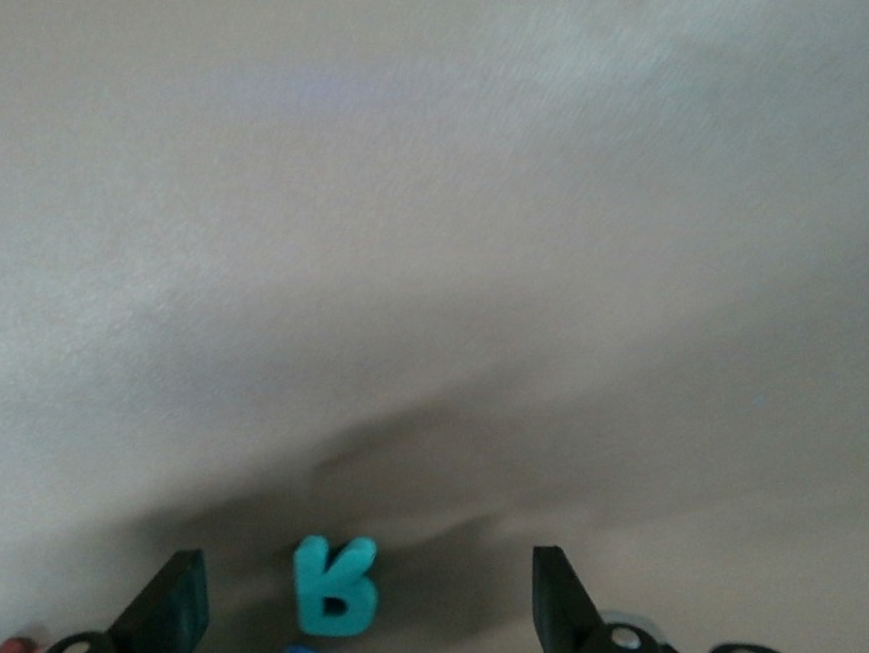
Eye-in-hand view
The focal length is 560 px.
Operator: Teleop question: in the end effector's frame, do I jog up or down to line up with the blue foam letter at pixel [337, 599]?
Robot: Down.
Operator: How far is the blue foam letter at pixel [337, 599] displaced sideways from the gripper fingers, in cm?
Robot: Left by 1.3 centimetres.
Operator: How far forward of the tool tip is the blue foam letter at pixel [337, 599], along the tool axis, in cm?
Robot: 2.8 centimetres.
